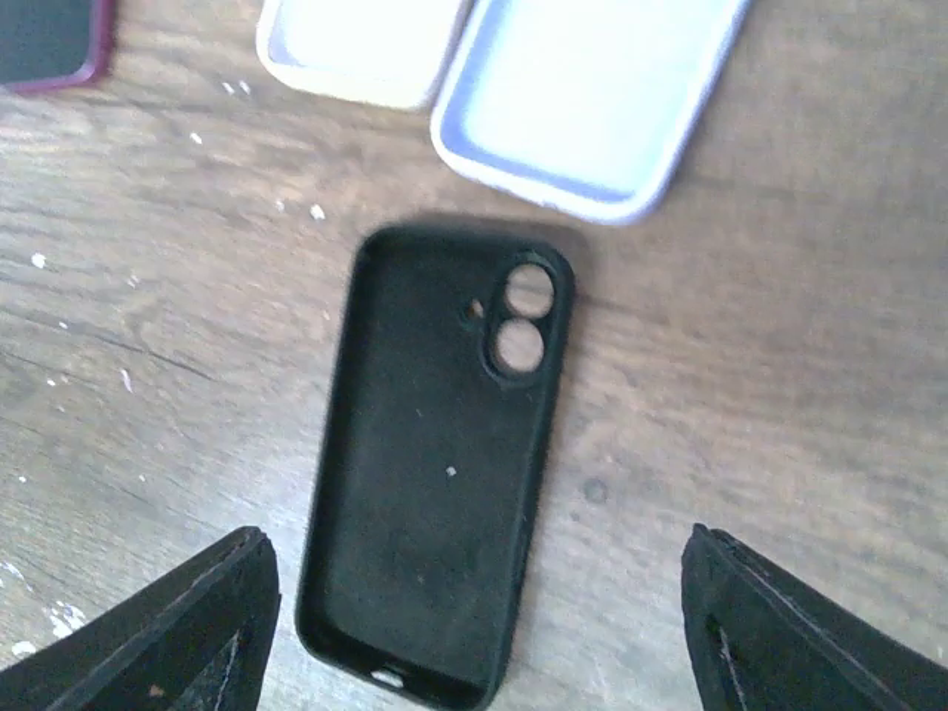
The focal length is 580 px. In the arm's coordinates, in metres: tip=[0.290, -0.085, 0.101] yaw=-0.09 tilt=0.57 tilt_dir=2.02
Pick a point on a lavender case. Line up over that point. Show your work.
Lavender case: at (594, 91)
Going straight down, the gripper lands at: (569, 478)
Gap right in the image ≈ 0.009 m
Gap up in the image ≈ 0.118 m
Image right, in the arm's axes = (cos(yaw), sin(yaw)) = (cos(-0.09), sin(-0.09)) = (0.996, -0.090)
Image up, in the arm's axes = (-sin(yaw), cos(yaw)) = (0.090, 0.996)
Move = gap right · image right + gap up · image up = 0.009 · (0.996, -0.090) + 0.118 · (0.090, 0.996) = (0.020, 0.117) m
Target = tip + move = (0.290, -0.085) + (0.020, 0.117) = (0.310, 0.032) m
Length of the move = √(0.020² + 0.117²) = 0.119 m
Lined up to begin with (within 0.02 m)? 0.119 ≥ 0.02, so no
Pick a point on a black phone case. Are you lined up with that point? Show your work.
Black phone case: at (430, 458)
Going straight down, the gripper lands at: (569, 478)
Gap right in the image ≈ -0.046 m
Gap up in the image ≈ 0.004 m
Image right, in the arm's axes = (cos(yaw), sin(yaw)) = (cos(-0.09), sin(-0.09)) = (0.996, -0.090)
Image up, in the arm's axes = (-sin(yaw), cos(yaw)) = (0.090, 0.996)
Move = gap right · image right + gap up · image up = -0.046 · (0.996, -0.090) + 0.004 · (0.090, 0.996) = (-0.045, 0.008) m
Target = tip + move = (0.290, -0.085) + (-0.045, 0.008) = (0.245, -0.077) m
Length of the move = √((-0.045)² + 0.008²) = 0.046 m
Lined up (within 0.02 m)? 0.046 ≥ 0.02, so no
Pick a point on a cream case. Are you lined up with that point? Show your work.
Cream case: at (356, 45)
Going straight down, the gripper lands at: (569, 478)
Gap right in the image ≈ -0.075 m
Gap up in the image ≈ 0.150 m
Image right, in the arm's axes = (cos(yaw), sin(yaw)) = (cos(-0.09), sin(-0.09)) = (0.996, -0.090)
Image up, in the arm's axes = (-sin(yaw), cos(yaw)) = (0.090, 0.996)
Move = gap right · image right + gap up · image up = -0.075 · (0.996, -0.090) + 0.150 · (0.090, 0.996) = (-0.061, 0.156) m
Target = tip + move = (0.290, -0.085) + (-0.061, 0.156) = (0.229, 0.071) m
Length of the move = √((-0.061)² + 0.156²) = 0.168 m
Lined up (within 0.02 m)? 0.168 ≥ 0.02, so no
